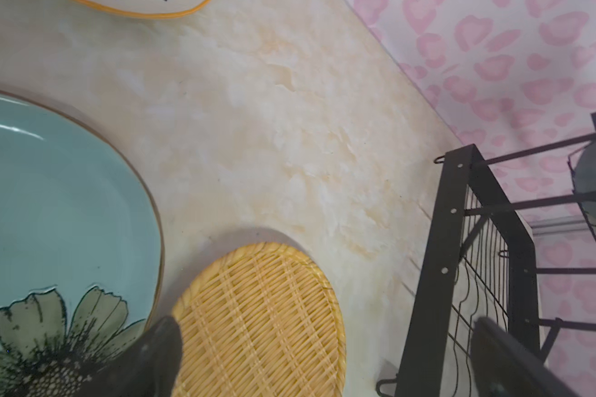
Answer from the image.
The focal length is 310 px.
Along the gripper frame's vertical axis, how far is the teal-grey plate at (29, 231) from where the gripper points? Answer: down 30 millimeters
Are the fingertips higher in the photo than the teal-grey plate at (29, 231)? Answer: no
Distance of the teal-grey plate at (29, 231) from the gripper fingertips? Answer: 196 millimeters
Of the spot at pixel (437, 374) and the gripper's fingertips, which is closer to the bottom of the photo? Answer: the spot at pixel (437, 374)
